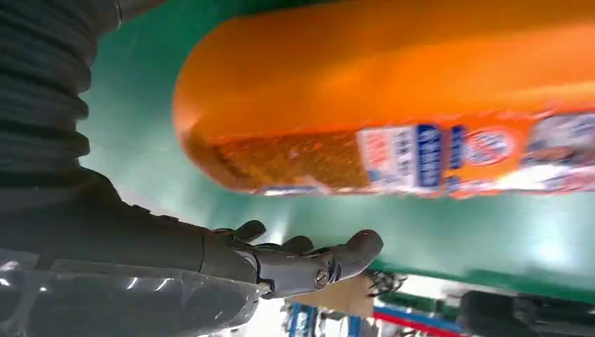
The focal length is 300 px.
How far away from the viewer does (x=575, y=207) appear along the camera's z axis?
23.0 centimetres

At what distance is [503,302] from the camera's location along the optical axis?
0.719 m

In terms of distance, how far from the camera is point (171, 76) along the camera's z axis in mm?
184

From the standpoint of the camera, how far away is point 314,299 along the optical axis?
0.739 m

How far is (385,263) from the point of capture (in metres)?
0.617

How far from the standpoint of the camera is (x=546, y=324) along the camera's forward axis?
0.571 m
